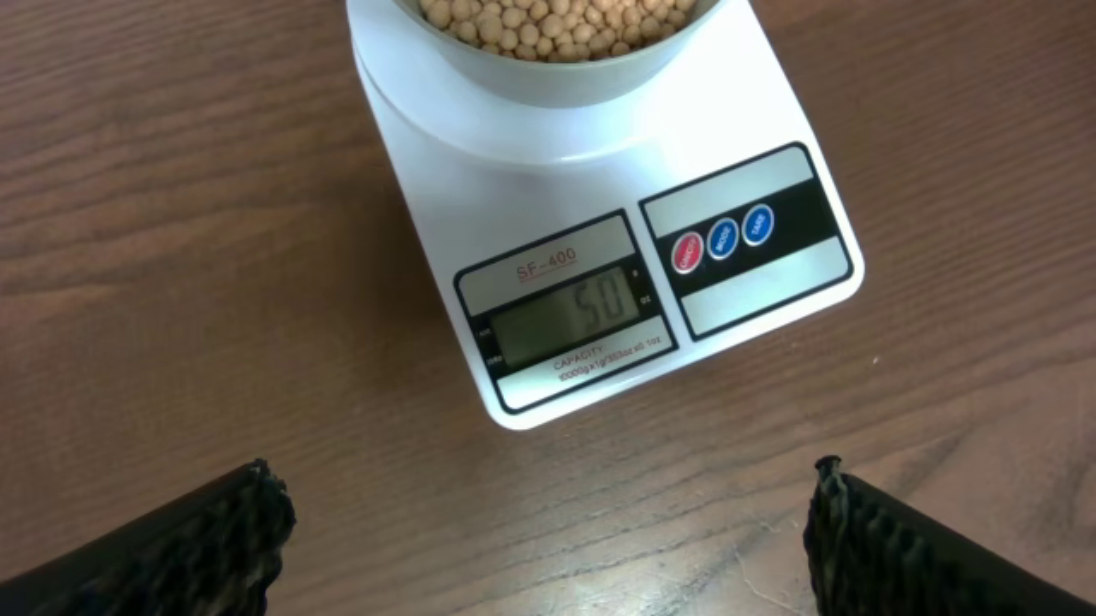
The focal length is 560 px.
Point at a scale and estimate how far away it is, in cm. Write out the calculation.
Pixel: (634, 228)
Opposite edges: (415, 224), (783, 77)
Span in the image = √((783 - 415)² + (224 - 77)²) = 396 px
Actual span ≈ 15.0 cm
Depth = focal length · actual span / span in the image = 560 · 15.0 / 396 = 21.2 cm
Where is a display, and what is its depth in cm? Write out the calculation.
Pixel: (584, 308)
Opposite edges: (499, 343), (630, 291)
Span in the image = √((630 - 499)² + (343 - 291)²) = 141 px
Actual span ≈ 5.1 cm
Depth = focal length · actual span / span in the image = 560 · 5.1 / 141 = 20.3 cm
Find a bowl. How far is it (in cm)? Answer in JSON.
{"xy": [538, 84], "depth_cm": 17.0}
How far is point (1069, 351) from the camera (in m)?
0.222
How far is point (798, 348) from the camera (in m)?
0.221
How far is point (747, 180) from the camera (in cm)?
20.9
